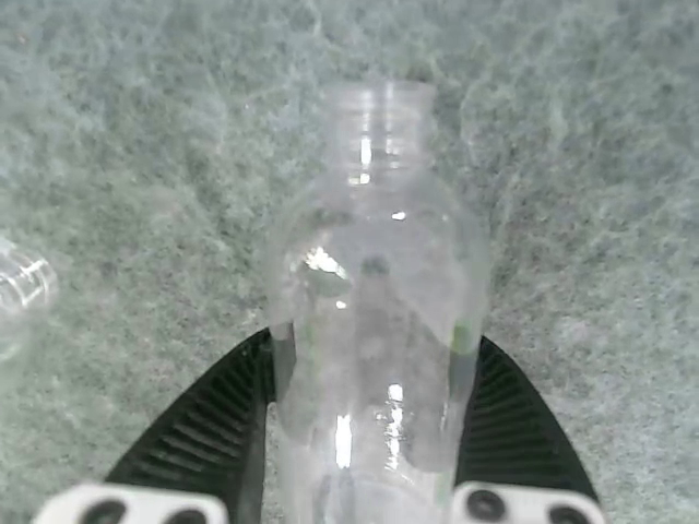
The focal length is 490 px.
Query: For the log: distance between the surface at (405,107) and the surface at (509,203) (cm)? Roughly is fine.
Result: approximately 3 cm
Query: What's the distance from my viewpoint to the surface at (674,217) (cm)? Roughly is fine.
Result: approximately 12 cm
Query: what is distance of the surface at (458,332) to the camera
Answer in cm. Roughly is fine.
Result: approximately 13 cm
Query: Going by depth from the camera, is the surface at (509,203) the nearer one relative to the surface at (572,409)? True or false?
Result: true
Query: distance camera the surface at (156,111)
Answer in cm. Roughly is fine.
Result: approximately 11 cm
